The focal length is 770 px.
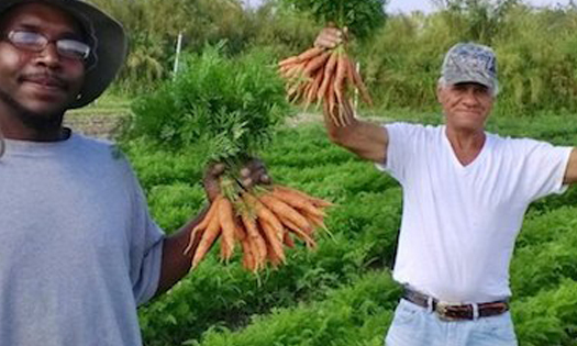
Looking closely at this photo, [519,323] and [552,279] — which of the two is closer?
[519,323]

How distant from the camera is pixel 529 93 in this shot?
23.8m

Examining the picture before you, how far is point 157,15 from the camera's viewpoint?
2690 cm

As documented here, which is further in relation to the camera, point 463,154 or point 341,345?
point 341,345

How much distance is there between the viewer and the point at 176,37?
2619 centimetres

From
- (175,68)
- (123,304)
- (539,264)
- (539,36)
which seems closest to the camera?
(123,304)

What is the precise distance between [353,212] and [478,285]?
532 centimetres

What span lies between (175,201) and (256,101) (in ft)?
20.2

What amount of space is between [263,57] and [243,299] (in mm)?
4109

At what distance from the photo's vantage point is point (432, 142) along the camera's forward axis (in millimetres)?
3446

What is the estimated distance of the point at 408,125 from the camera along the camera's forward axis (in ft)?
11.5

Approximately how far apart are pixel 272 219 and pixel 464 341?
1.09 meters

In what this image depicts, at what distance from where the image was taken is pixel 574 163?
136 inches

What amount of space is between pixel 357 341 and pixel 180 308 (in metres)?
1.53

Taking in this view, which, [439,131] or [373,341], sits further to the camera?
[373,341]

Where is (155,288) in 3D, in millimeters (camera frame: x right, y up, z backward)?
(-400, -347, -2290)

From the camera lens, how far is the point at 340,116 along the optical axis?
334 cm

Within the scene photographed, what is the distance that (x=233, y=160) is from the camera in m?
2.67

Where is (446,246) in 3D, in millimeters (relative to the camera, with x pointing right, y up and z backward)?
(672, -314, -3303)

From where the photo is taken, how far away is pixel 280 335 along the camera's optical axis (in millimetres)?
5283

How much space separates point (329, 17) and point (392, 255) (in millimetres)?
5292

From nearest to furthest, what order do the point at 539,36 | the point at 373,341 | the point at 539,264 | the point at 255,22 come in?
1. the point at 373,341
2. the point at 539,264
3. the point at 539,36
4. the point at 255,22

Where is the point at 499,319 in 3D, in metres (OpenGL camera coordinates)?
(0.90, -0.62, -3.31)
